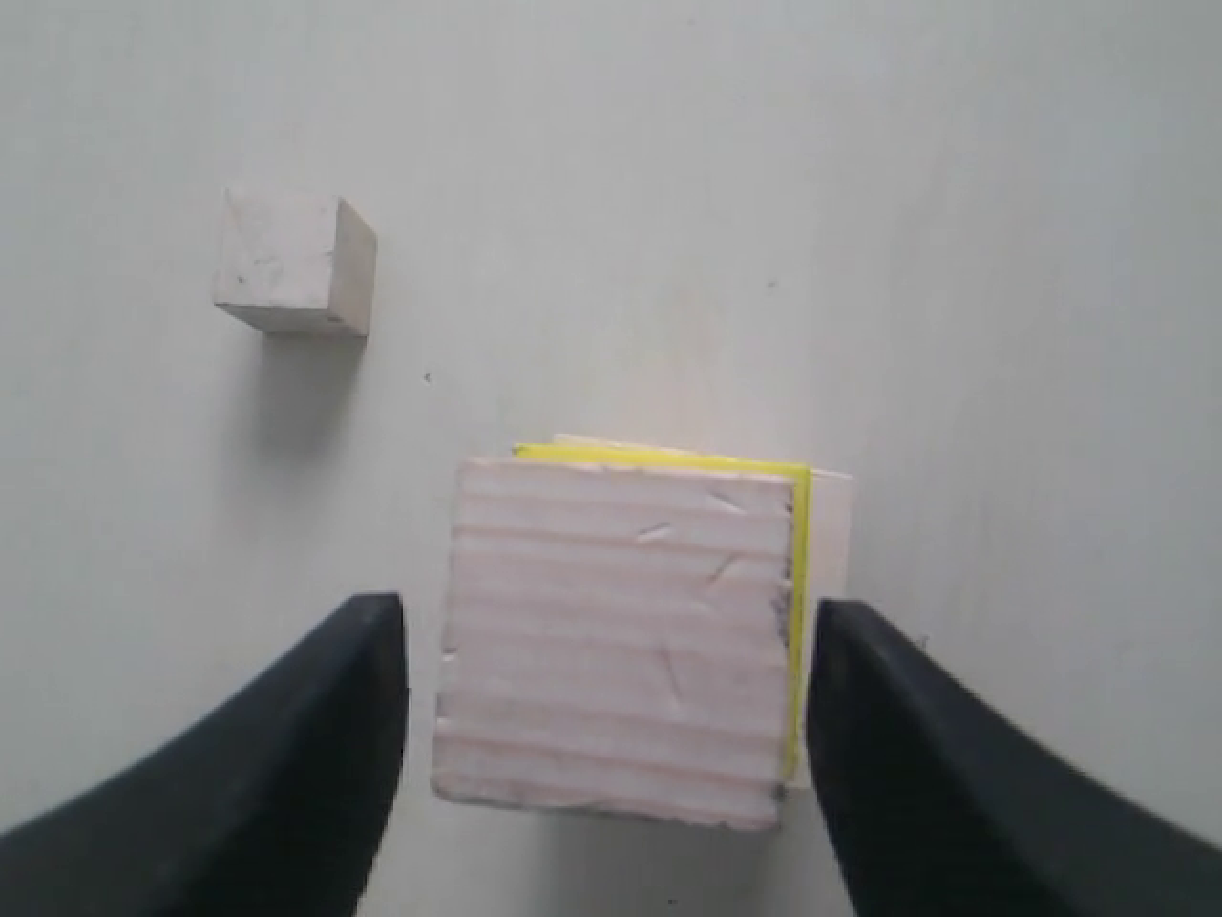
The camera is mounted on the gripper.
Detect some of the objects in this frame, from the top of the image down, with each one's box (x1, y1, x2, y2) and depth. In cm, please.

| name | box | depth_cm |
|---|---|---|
| small white cube | [214, 189, 376, 336] | 30.4 |
| small white cube | [432, 460, 794, 829] | 13.5 |

